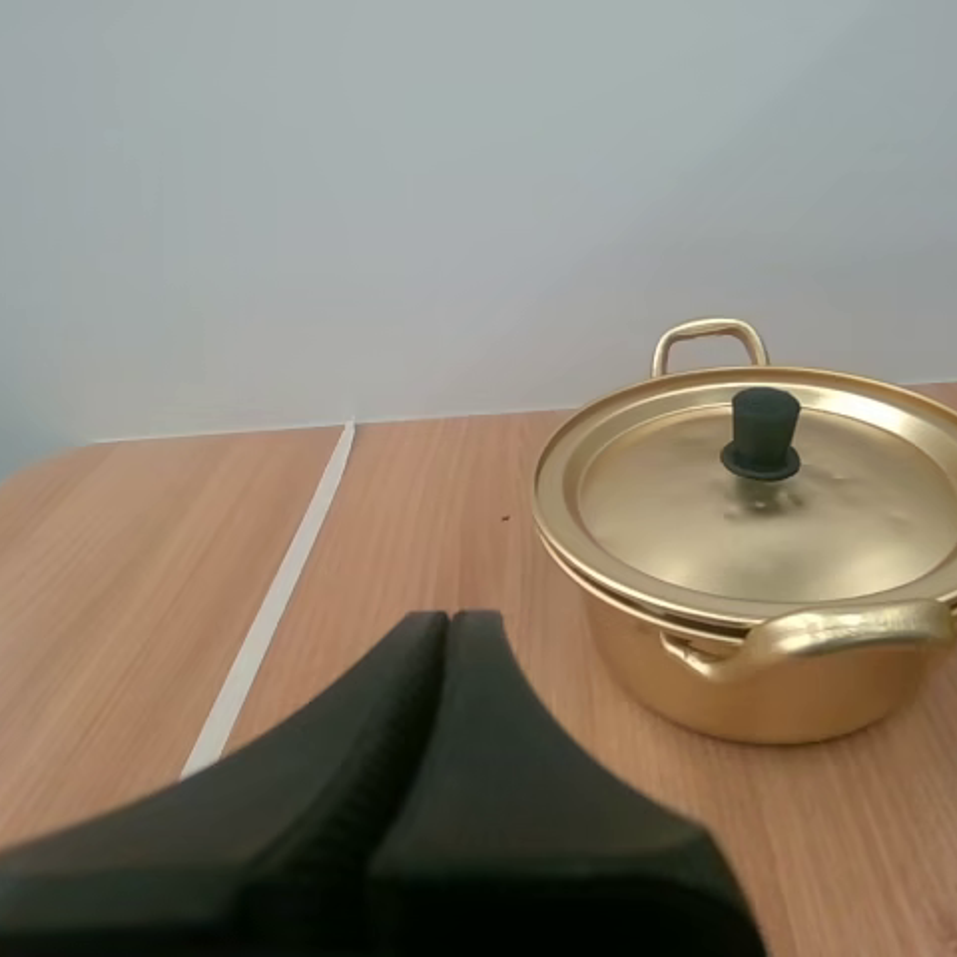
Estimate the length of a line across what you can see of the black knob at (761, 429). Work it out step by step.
Real size ≈ 3.2 cm
Edge pixels: (761, 387), (761, 479)
Apparent size = 479 - 387 = 92 px
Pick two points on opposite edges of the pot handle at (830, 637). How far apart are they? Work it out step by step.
Real size ≈ 7.7 cm
Edge pixels: (679, 659), (955, 620)
Apparent size = √((955 - 679)² + (659 - 620)²) = 279 px
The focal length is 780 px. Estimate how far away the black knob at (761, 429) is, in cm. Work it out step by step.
Distance = focal length · real size / apparent size = 780 · 3.2 / 92 = 27.1 cm
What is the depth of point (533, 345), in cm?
47.7
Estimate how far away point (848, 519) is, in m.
0.25
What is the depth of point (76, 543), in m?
0.42
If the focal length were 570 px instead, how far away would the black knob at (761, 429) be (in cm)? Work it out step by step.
Distance = focal length · real size / apparent size = 570 · 3.2 / 92 = 19.8 cm
